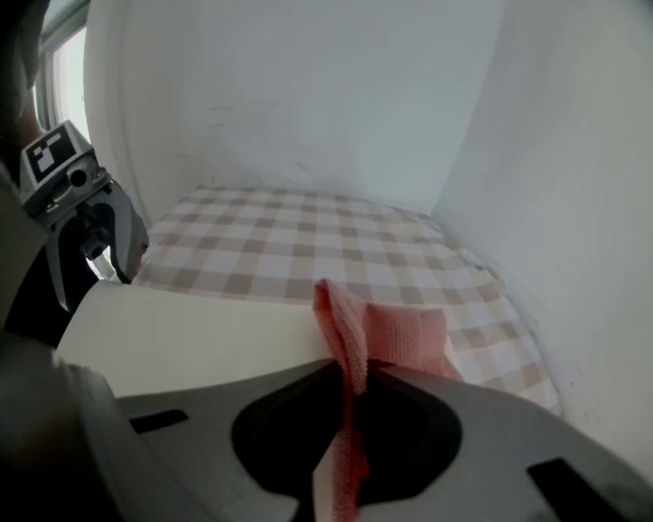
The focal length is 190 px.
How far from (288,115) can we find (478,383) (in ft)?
1.903

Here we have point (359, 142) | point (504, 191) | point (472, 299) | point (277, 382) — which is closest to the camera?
point (277, 382)

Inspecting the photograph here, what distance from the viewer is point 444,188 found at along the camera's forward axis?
1.494 ft

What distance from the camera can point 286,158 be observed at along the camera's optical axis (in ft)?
1.397

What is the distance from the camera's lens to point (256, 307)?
0.444 ft

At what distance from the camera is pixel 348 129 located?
1.256ft

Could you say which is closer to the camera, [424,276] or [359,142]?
[424,276]

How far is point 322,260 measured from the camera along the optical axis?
269mm

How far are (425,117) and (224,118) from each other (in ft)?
1.568

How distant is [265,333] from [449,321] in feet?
0.721

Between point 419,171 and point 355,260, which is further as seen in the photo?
point 419,171

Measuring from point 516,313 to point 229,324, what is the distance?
0.385m

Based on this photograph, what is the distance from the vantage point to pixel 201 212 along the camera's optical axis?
33.3cm

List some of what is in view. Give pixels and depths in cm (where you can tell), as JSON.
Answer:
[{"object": "slab", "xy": [189, 324], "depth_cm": 11.8}, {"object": "pink cloth", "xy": [367, 333]}]

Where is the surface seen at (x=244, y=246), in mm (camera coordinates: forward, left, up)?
(272, 123, 21)

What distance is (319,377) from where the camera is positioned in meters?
0.079

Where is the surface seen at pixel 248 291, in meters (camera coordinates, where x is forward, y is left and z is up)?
(0.215, 0.094, -0.035)

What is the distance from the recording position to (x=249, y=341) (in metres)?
0.116
